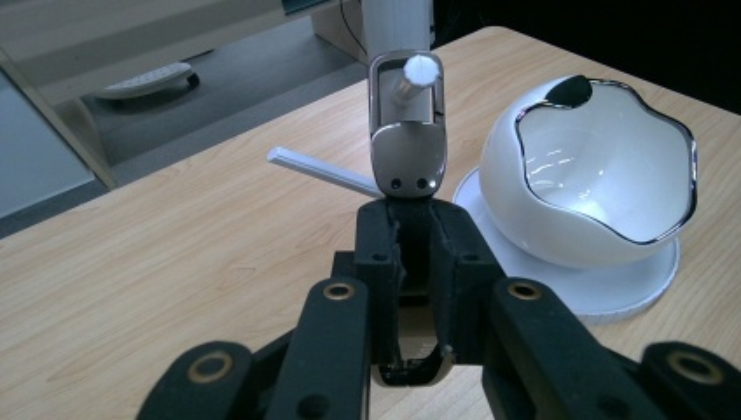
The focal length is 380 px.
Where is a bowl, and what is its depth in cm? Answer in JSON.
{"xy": [588, 167], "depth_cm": 29.7}
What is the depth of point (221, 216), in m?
0.358
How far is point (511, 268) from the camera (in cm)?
27.6
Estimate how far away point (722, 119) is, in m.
0.385
